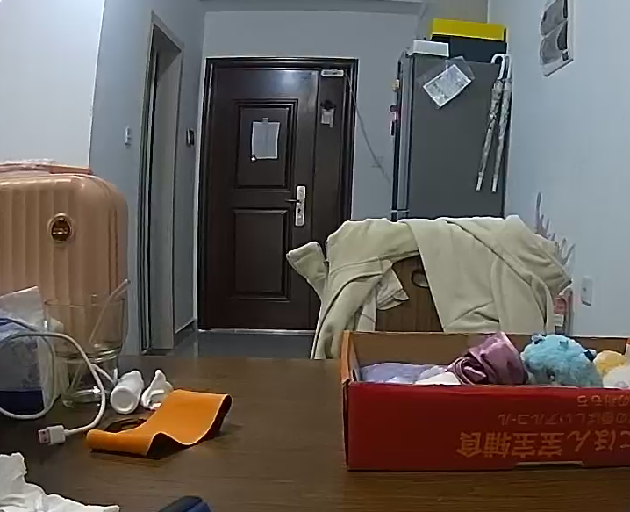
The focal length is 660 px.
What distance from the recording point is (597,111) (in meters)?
2.042

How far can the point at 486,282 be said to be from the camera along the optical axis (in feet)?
4.520

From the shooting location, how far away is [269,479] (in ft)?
1.535

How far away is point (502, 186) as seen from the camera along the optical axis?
328.1 centimetres

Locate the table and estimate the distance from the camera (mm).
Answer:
(426, 501), 428 mm

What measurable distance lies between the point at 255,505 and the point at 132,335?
11.152 ft

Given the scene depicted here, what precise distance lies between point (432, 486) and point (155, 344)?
13.223ft

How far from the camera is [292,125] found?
5.026 m

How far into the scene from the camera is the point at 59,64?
2.843 meters

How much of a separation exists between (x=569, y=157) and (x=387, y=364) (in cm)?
191.1

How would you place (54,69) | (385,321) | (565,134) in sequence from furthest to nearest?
1. (54,69)
2. (565,134)
3. (385,321)

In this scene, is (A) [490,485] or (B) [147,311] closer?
(A) [490,485]

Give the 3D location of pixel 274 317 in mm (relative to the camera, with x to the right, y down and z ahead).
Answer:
(-319, 469, 5074)

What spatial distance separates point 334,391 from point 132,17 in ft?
10.140

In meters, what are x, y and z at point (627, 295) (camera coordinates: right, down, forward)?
(0.907, 0.101, 1.758)

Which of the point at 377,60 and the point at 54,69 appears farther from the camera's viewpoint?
the point at 377,60

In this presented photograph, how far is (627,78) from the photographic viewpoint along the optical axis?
1.782 meters

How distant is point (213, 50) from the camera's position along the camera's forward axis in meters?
4.985
